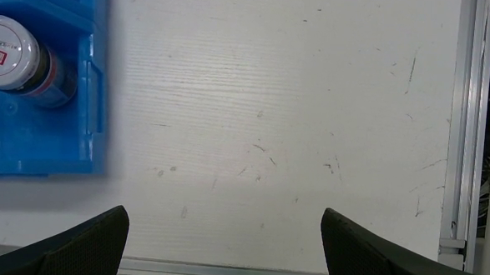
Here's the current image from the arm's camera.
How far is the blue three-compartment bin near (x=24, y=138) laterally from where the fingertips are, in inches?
left 9.3
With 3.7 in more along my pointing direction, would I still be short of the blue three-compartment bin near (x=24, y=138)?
Yes
